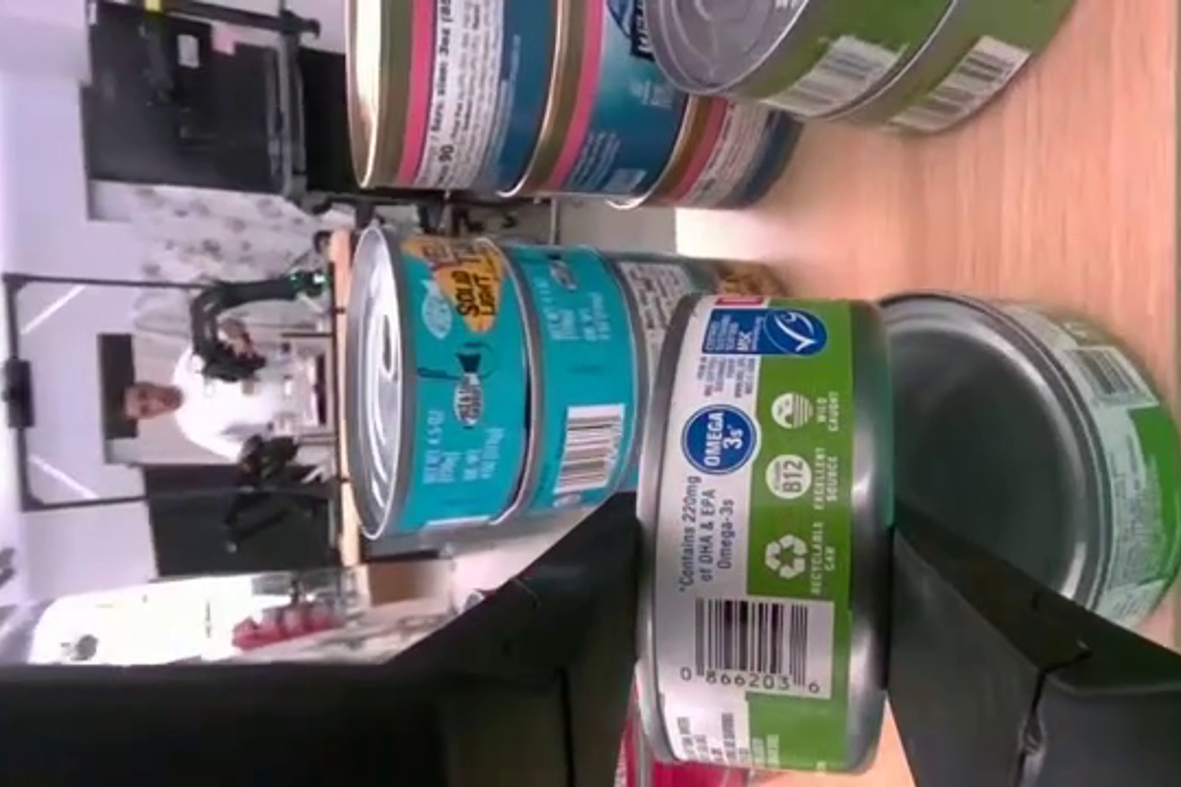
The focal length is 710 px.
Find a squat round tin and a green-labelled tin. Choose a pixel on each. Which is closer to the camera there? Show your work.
Squat round tin: at (436, 326), depth ≈ 16.5 cm
Green-labelled tin: at (805, 55), depth ≈ 13.4 cm
Compare the depths: 13.4 < 16.5
Answer: green-labelled tin
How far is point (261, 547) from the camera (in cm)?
286.8
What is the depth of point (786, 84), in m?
0.141
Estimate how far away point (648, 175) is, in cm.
21.6
